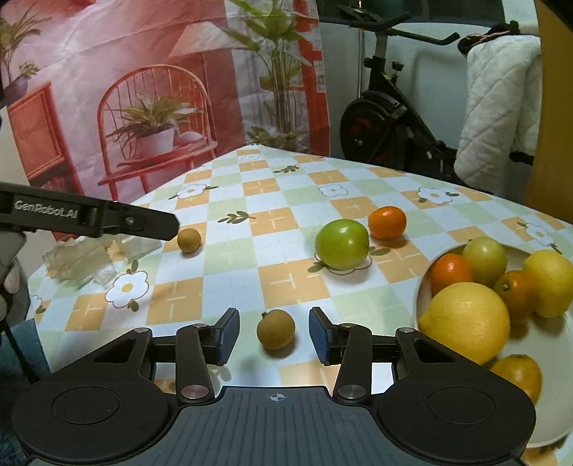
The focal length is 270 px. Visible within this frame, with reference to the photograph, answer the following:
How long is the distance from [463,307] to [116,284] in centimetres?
32.3

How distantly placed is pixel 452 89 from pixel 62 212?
56.12 inches

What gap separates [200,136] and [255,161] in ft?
1.631

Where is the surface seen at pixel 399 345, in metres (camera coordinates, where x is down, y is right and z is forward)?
(0.032, 0.042, 0.080)

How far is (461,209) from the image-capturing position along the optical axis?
1.009ft

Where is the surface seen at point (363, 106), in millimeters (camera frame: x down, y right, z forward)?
(-697, 421, 1109)

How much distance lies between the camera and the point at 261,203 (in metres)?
0.371

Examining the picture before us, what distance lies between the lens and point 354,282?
0.757 ft

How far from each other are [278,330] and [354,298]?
0.088 metres

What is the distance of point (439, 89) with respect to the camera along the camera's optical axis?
3.098 feet

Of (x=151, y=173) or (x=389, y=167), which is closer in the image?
(x=151, y=173)

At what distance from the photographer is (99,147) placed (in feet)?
2.393

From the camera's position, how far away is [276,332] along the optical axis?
0.157 metres

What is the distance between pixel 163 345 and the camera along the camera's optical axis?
0.279 feet

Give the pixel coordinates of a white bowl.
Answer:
(558, 394)

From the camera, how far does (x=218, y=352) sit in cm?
9.7

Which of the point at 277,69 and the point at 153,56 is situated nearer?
the point at 153,56

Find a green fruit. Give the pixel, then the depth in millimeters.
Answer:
(341, 243), 221 millimeters

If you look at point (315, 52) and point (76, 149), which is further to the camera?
point (315, 52)
